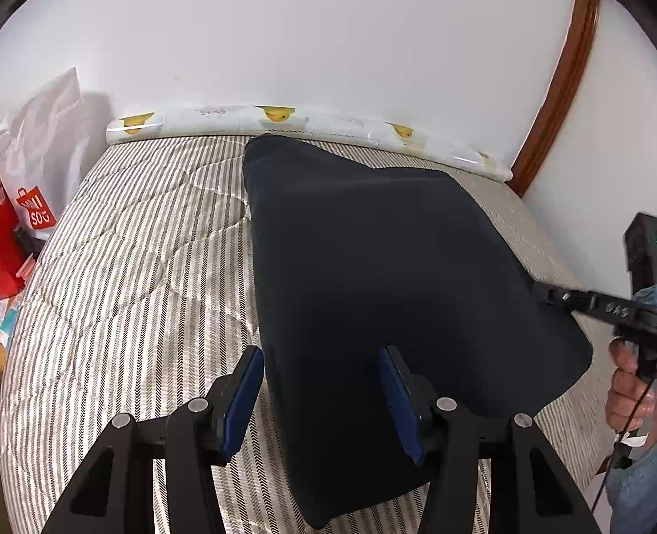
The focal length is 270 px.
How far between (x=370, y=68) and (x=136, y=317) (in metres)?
0.504

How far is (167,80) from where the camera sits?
31.2cm

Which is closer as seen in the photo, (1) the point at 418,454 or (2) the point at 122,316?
(1) the point at 418,454

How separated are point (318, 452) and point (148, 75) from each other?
0.535 meters

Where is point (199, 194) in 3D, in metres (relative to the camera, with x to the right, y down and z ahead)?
(-0.145, -0.084, 0.275)

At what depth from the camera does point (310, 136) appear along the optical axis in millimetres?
412

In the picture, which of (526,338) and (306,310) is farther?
(526,338)

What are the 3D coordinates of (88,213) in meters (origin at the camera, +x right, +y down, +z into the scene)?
(-0.275, -0.066, 0.217)

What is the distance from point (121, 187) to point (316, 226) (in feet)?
0.873

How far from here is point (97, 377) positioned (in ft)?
0.412

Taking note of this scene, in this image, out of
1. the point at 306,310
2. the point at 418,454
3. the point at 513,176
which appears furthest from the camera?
the point at 513,176

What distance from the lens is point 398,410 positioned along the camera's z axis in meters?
0.085

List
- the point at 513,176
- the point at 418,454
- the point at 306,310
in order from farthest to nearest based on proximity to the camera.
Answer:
the point at 513,176 → the point at 306,310 → the point at 418,454

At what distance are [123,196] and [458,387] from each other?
14.54 inches

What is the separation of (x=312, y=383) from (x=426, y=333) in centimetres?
7.4

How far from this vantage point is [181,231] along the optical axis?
23.3 centimetres

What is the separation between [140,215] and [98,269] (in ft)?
0.258

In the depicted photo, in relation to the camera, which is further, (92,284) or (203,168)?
(203,168)

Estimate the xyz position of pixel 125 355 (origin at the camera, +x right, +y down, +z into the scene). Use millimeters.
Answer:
(-143, 62, 144)

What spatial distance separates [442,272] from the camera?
7.22 inches

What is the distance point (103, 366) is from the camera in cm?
13.3

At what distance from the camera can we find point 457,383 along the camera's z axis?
13.3 cm

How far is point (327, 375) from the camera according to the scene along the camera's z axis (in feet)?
0.406
